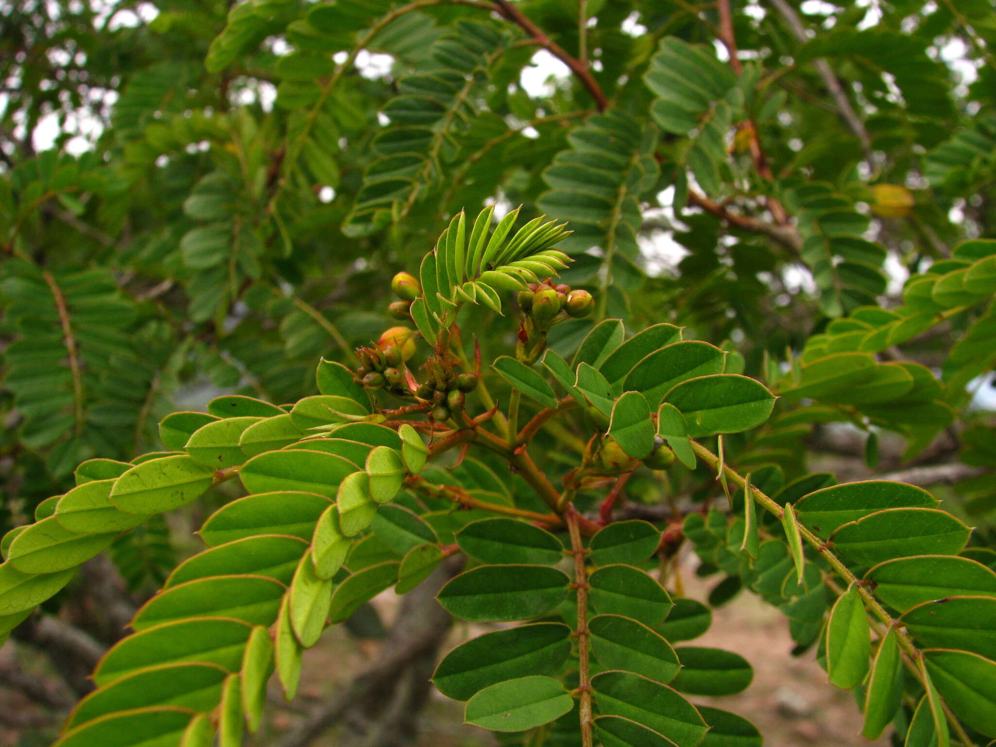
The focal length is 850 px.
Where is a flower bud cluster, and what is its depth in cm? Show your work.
Position in the image: (555, 302)
Edge pixels: (519, 302), (594, 303)
Span in the image = √((594 - 519)² + (303 - 302)²) = 75 px
Physical span ≈ 2.2 cm
Distance = focal length × physical span / span in the image = 850 × 2.2 / 75 = 24.9 cm
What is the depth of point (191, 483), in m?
0.244
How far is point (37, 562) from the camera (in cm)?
23.0
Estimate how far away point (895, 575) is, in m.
0.240
